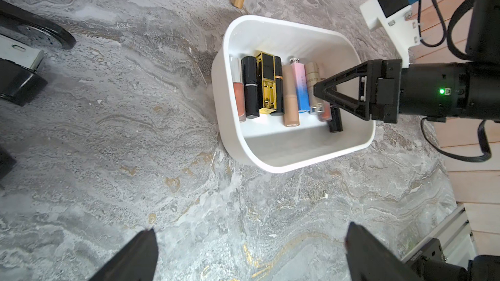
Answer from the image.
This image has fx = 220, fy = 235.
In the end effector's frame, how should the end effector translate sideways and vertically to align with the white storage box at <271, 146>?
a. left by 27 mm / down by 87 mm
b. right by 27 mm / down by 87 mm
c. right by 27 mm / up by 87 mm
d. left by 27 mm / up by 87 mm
b. right by 27 mm / down by 87 mm
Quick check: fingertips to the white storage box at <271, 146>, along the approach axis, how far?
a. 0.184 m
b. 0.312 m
a. 0.184 m
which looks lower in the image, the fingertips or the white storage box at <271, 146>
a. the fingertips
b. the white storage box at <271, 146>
a. the fingertips
